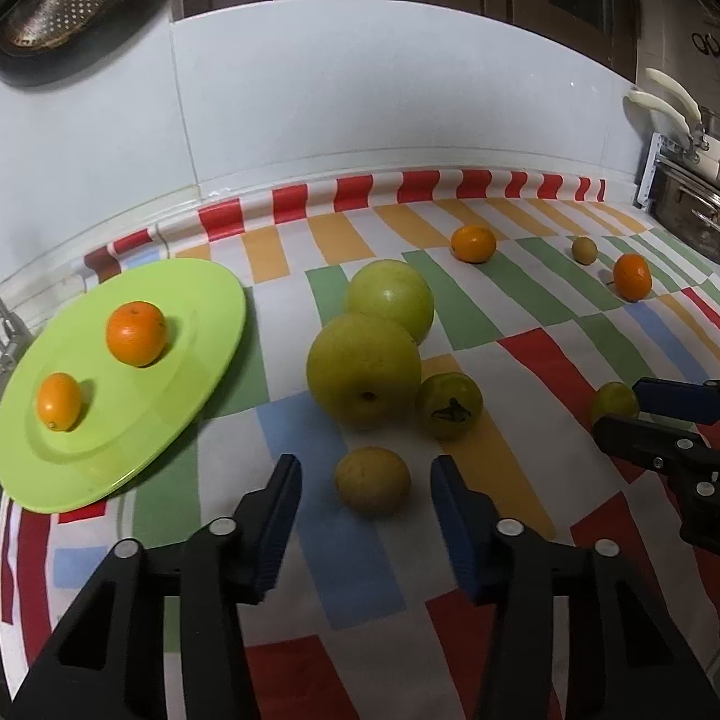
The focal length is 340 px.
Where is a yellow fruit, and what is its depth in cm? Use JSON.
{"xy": [370, 476], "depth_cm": 11.6}
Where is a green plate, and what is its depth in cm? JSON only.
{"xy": [137, 411], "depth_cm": 15.6}
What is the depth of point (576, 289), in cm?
22.8
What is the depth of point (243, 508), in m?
0.084
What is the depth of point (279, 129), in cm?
25.9
